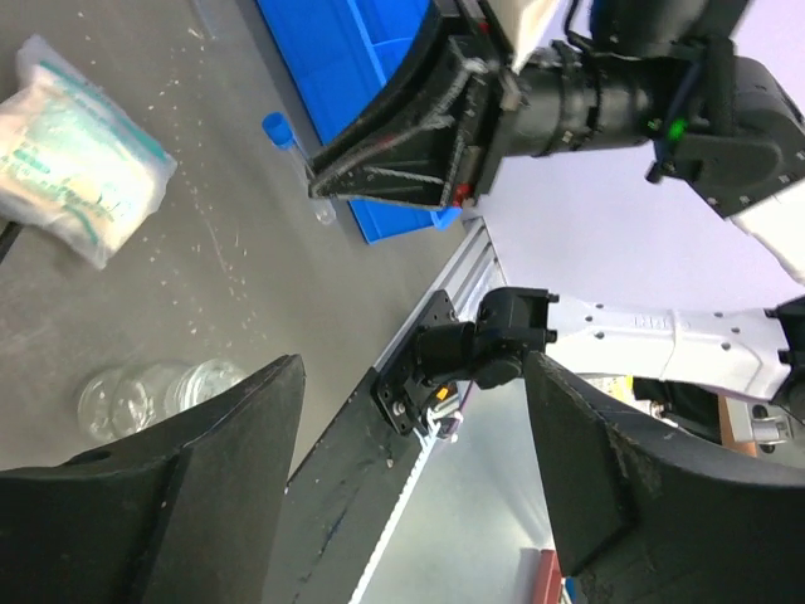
**Question:** lateral delta fingertips to the glossy blue plastic tray at x=342, y=47
**Answer:** 2.4 inches left

**Question:** Going 28 inches along the direction the fingers point: short of the glossy blue plastic tray at x=342, y=47 still? (yes/no)
**Answer:** no

